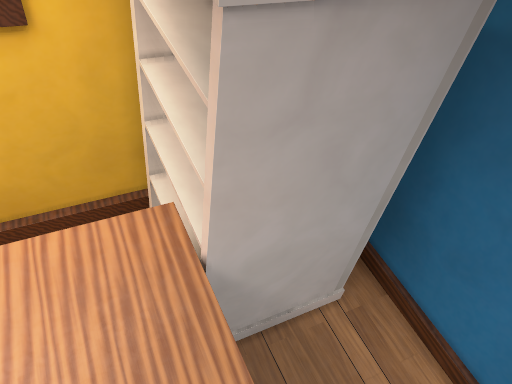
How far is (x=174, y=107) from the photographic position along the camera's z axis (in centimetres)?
159.6

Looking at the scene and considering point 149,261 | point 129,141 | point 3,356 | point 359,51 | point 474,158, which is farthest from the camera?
point 129,141

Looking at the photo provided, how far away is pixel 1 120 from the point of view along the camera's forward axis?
200.8cm

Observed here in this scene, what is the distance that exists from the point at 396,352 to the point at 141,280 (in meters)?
1.581

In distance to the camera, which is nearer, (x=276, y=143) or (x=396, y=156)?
(x=276, y=143)

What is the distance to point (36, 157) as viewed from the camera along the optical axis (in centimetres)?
223.6

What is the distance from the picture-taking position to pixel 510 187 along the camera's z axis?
171.6 cm

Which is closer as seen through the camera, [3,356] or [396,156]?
[3,356]

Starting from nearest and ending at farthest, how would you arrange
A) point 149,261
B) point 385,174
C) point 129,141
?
point 149,261 < point 385,174 < point 129,141

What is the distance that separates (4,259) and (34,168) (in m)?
0.949

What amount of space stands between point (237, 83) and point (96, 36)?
1.227 meters

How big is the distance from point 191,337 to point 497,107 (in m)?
1.503

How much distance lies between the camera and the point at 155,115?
2.054m

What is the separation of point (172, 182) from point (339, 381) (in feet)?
4.500

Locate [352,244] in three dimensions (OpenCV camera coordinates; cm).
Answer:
(48.5, 26.4, 205.8)

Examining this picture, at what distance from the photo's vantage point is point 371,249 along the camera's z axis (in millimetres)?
2649

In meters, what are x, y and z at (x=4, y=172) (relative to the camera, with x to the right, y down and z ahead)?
(-1.362, -0.106, 2.215)

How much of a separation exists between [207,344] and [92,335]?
0.372 meters

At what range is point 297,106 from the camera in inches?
46.56

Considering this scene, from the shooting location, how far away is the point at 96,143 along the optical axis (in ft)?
7.684

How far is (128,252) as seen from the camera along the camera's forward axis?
1.556m

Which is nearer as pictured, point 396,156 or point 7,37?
point 396,156

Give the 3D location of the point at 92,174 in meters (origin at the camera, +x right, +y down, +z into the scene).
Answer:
(-0.993, -0.106, 2.486)
